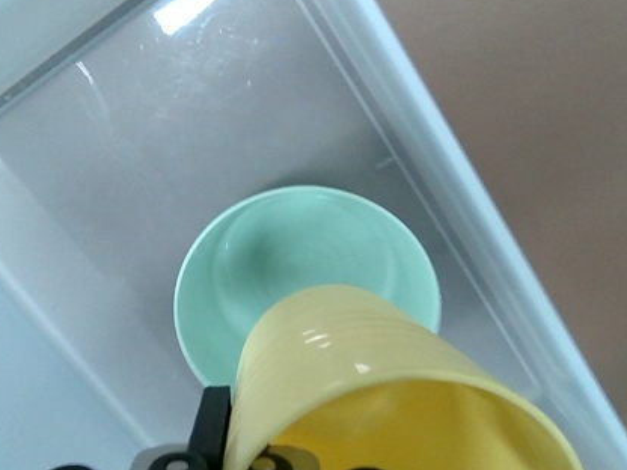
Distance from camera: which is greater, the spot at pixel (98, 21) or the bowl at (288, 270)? The bowl at (288, 270).
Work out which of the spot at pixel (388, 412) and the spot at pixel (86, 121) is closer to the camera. The spot at pixel (388, 412).
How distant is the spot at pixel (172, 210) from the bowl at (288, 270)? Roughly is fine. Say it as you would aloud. Seven centimetres.
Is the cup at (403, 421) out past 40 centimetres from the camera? No.
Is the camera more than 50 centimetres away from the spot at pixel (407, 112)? No.
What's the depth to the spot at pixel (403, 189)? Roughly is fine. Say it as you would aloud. Thirty centimetres.
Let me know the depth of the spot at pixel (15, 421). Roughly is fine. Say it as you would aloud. Twenty-eight centimetres.
